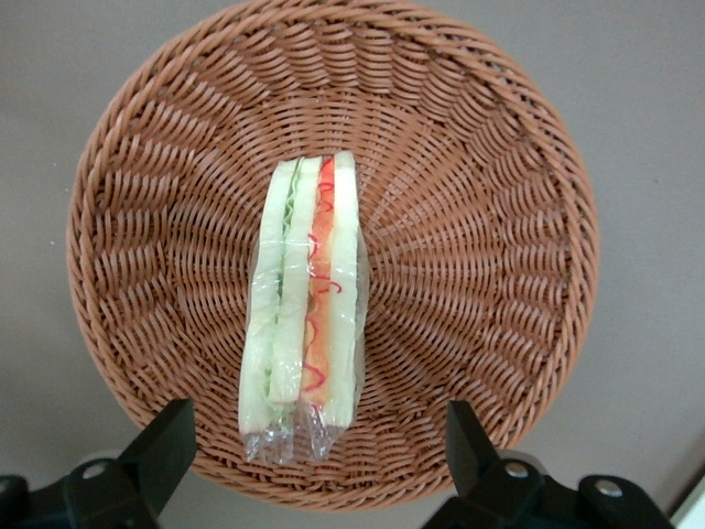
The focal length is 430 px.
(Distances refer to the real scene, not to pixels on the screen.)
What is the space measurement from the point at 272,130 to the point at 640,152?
0.233m

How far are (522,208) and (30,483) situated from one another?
41.1 centimetres

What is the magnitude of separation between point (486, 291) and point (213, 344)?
18.6 centimetres

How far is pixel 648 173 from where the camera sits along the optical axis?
273 mm

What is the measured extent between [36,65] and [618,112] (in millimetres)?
366

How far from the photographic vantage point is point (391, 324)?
281 mm

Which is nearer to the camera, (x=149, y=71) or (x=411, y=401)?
(x=149, y=71)

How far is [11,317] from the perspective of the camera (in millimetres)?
302

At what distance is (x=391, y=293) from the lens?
0.276 m

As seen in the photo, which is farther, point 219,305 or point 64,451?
point 64,451

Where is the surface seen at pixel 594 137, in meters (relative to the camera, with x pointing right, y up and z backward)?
(0.151, 0.084, -0.269)

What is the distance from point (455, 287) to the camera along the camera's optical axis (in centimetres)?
27.3

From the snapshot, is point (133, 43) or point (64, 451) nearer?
point (133, 43)

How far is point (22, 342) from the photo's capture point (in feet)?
1.004

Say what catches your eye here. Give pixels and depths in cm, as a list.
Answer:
- sandwich (307, 319): 18.9 cm
- basket (496, 277): 27.7 cm

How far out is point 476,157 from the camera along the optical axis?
25.9cm

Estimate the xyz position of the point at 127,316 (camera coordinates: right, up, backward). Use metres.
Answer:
(-0.140, -0.028, -0.260)

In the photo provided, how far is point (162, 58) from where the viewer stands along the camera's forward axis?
214 millimetres
